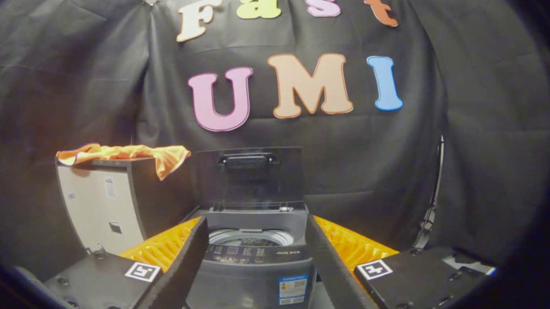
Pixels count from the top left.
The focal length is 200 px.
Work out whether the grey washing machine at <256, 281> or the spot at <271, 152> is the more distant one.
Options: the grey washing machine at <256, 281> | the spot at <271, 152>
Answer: the spot at <271, 152>
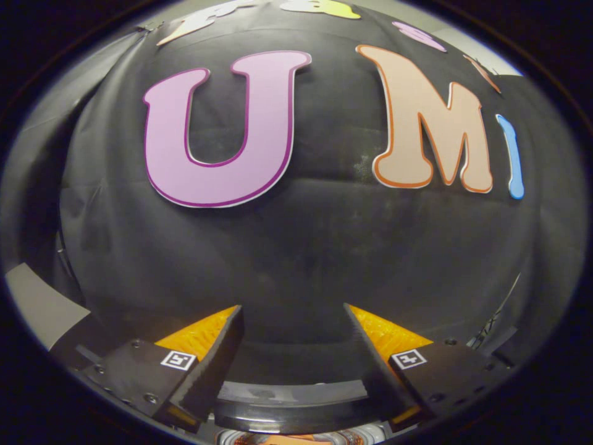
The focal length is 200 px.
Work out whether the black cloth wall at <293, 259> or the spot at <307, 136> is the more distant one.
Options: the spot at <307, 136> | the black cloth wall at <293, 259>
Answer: the black cloth wall at <293, 259>
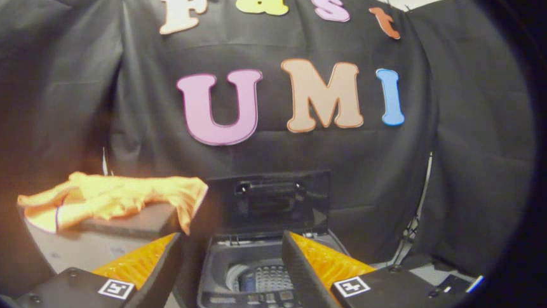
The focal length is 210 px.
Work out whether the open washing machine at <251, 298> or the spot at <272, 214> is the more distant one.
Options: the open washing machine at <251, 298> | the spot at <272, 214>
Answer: the spot at <272, 214>
